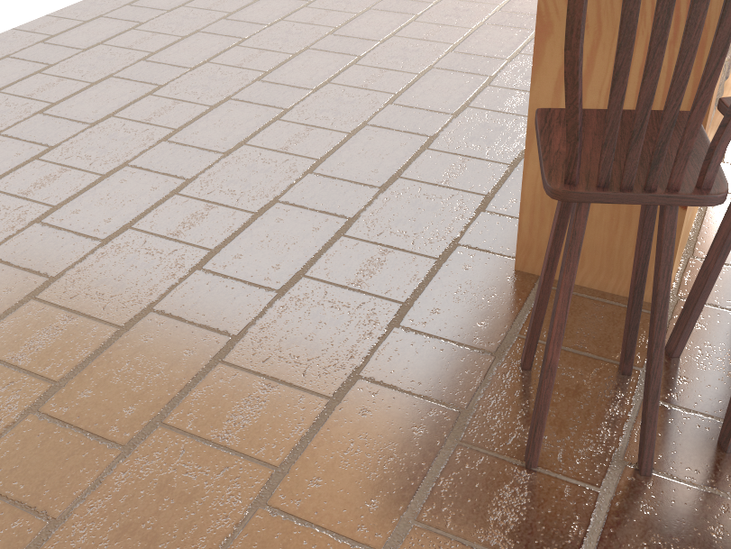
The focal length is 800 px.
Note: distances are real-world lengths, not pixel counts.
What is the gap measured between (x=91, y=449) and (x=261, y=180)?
159 cm

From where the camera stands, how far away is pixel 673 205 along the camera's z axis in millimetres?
1762

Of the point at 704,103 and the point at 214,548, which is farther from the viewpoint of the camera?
the point at 214,548

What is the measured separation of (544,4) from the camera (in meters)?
2.36

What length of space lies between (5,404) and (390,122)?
228 centimetres

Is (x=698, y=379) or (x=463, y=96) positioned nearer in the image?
(x=698, y=379)

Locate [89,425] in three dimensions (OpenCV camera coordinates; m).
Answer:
(-0.81, 0.45, 2.36)

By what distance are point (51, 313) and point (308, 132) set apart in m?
1.62

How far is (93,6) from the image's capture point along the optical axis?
572 cm

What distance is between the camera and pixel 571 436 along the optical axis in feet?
7.37

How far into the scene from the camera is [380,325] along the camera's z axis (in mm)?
2685

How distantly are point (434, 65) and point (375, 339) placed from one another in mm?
2440

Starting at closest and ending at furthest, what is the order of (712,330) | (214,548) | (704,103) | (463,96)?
(704,103) → (214,548) → (712,330) → (463,96)

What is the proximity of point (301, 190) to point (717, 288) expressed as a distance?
171 cm

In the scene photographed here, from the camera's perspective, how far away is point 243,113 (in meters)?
4.14

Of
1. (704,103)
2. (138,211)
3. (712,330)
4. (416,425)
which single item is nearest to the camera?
(704,103)

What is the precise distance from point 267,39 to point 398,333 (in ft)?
9.87

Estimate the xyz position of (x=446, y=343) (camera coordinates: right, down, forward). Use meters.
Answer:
(0.26, 0.23, 2.60)

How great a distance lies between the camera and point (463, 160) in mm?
3633

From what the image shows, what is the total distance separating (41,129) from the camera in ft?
13.3

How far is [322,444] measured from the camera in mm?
2262

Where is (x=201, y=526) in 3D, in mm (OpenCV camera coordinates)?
(-421, 648, 2050)

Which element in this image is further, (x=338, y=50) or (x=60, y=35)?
(x=60, y=35)
